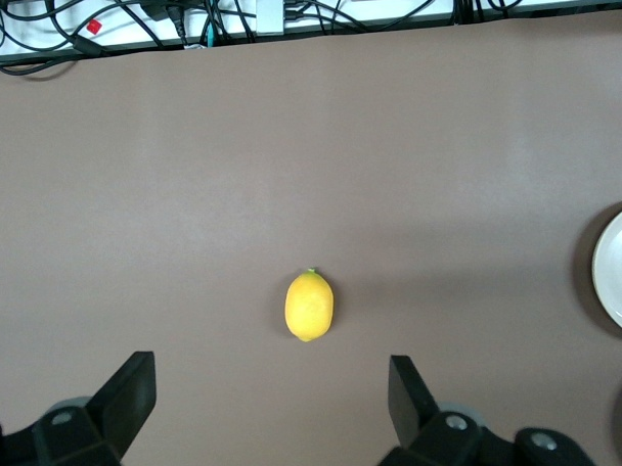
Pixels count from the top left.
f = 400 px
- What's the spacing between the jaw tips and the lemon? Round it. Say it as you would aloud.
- Thirty-three centimetres
